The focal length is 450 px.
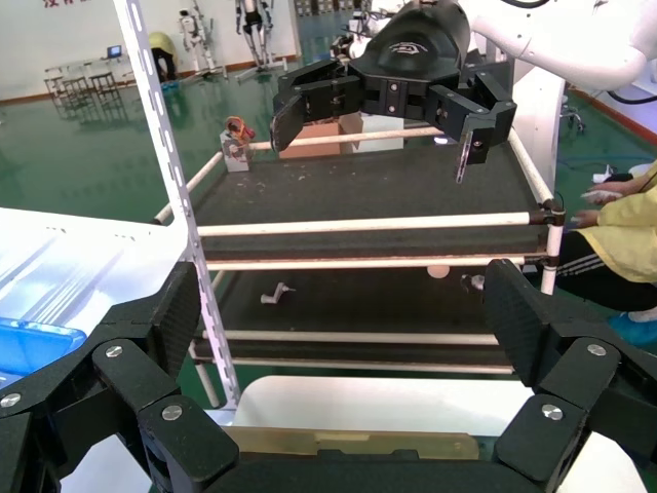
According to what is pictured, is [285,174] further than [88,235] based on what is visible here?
Yes

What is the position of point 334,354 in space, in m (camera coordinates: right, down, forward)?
(0.016, 0.335, 1.381)

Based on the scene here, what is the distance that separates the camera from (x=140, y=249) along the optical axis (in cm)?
70.8

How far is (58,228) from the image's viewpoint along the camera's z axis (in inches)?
29.52

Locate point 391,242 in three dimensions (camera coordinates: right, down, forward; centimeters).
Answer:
(16.3, -0.9, 117.3)

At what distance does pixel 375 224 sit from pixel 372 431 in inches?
23.39

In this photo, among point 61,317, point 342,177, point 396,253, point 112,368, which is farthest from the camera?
point 342,177

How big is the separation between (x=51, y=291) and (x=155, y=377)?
634 millimetres

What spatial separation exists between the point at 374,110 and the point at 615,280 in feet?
5.528

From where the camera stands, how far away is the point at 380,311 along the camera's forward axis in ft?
5.016

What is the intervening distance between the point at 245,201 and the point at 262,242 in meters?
0.337

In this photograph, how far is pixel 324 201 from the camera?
1415 millimetres

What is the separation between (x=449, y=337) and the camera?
140.4 cm

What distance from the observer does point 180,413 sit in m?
0.085

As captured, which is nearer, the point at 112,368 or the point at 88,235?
the point at 112,368

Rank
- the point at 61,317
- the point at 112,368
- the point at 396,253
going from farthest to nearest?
the point at 396,253 → the point at 61,317 → the point at 112,368

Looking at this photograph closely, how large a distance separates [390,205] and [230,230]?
47.6cm

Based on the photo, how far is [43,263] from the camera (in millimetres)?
671

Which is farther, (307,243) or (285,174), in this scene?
(285,174)

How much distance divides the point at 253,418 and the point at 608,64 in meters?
0.702

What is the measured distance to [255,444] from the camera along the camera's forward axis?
62.9 cm

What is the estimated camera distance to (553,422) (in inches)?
3.29

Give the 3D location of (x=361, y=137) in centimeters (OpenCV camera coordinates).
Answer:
(13.3, -44.0, 181.1)
